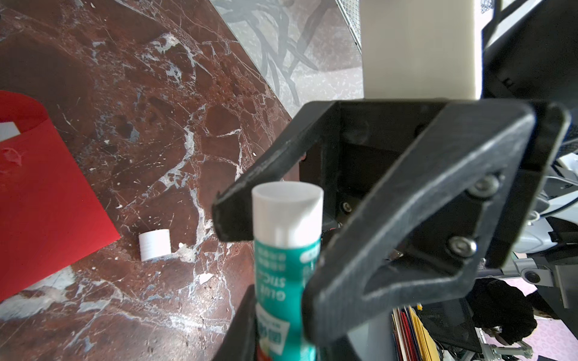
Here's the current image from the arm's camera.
**Question:** To slide the red envelope toward the white cap at (155, 239), which way should I push it, left or right, from the camera's view?
(1) right
(2) left
**Answer:** 1

**Question:** For the red envelope to stay on its side of the gripper but get farther away, must it move right or left in the camera's view?
(1) right
(2) left
**Answer:** 2

